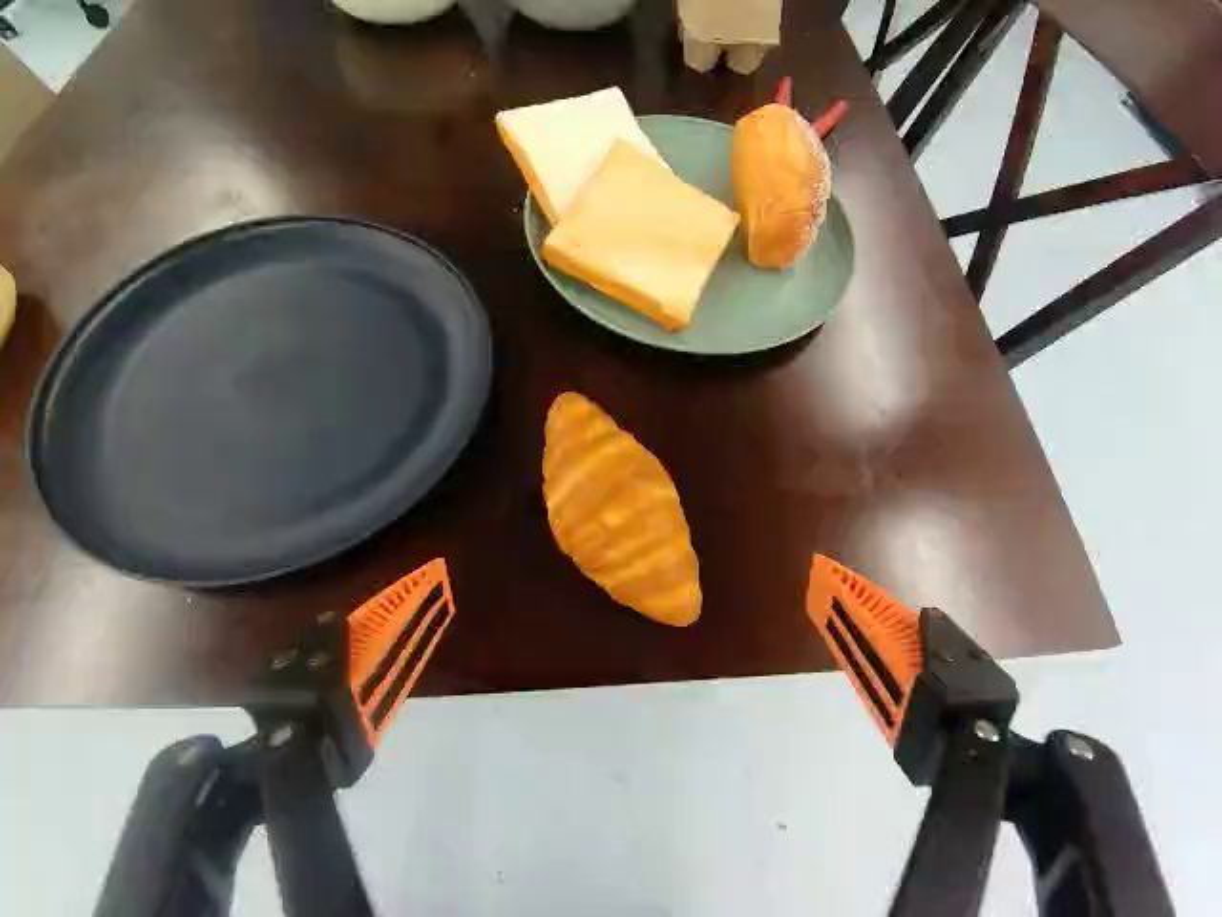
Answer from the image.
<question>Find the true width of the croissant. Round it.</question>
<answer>~7 centimetres</answer>
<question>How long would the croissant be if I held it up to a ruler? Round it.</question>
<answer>~12 centimetres</answer>
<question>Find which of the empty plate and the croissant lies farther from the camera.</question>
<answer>the empty plate</answer>
